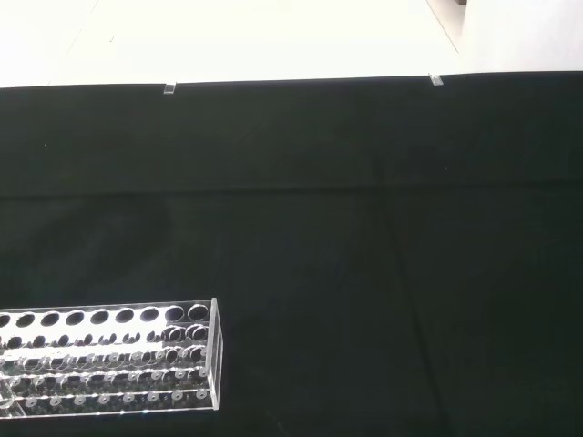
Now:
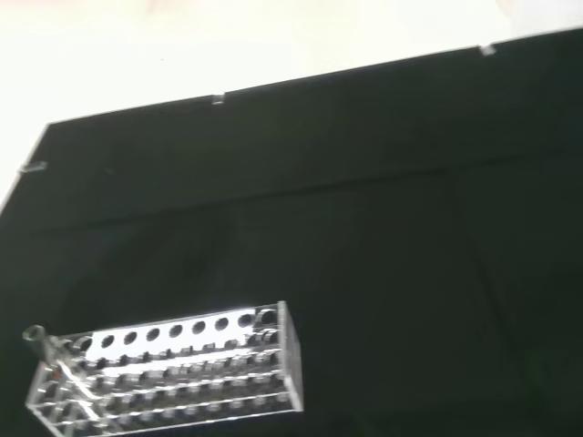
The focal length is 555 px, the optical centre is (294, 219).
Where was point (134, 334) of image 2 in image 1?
[54, 316]
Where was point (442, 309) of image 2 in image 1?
[366, 323]
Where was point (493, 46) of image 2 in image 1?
[441, 78]
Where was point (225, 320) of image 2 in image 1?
[153, 311]
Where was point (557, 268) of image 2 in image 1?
[477, 295]
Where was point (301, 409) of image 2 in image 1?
[217, 407]
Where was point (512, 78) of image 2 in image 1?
[456, 112]
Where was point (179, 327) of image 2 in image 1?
[105, 313]
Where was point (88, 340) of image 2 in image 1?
[5, 317]
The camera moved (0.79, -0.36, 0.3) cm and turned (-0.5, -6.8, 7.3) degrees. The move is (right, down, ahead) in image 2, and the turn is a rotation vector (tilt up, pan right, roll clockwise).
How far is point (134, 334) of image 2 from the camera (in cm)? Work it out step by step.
Match in image 1: (54, 316)
Lens distortion: small
Without the rotation = (54, 316) rotated by (0.5, 6.8, -7.3) degrees = (142, 332)
Disparity in x = 142 - 134 = 8 px, too small to triangulate
Depth by eye ≈ 57.4 cm
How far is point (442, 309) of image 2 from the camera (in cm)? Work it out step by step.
Match in image 1: (366, 323)
Lens distortion: small
Without the rotation = (366, 323) rotated by (0.5, 6.8, -7.3) degrees = (447, 306)
Disparity in x = 447 - 442 = 5 px, too small to triangulate
Depth by eye ≈ 60.4 cm
